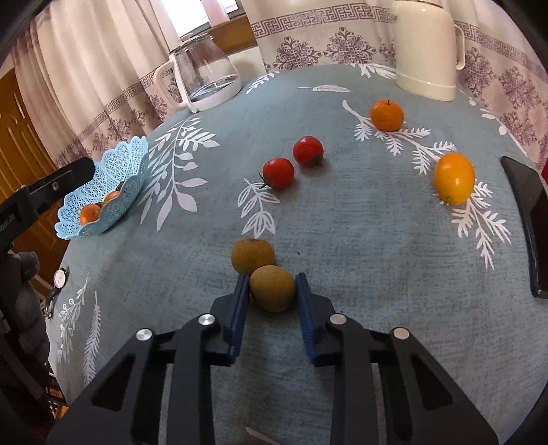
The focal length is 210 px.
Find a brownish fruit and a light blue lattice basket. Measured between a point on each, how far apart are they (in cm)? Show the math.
Brownish fruit: pixel (271, 283), depth ≈ 10.9 cm
Light blue lattice basket: pixel (122, 163), depth ≈ 31.1 cm
Offset in the image plane ≈ 31.8 cm
Depth offset = 31.1 - 10.9 = 20.2 cm
Total distance = √(offset in the image plane² + depth offset²) = √(31.8² + 20.2²) = 37.7 cm
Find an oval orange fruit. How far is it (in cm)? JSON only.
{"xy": [387, 115], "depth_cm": 17.8}
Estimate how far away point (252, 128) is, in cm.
27.5
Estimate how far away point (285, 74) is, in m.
0.424
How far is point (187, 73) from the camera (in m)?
0.370
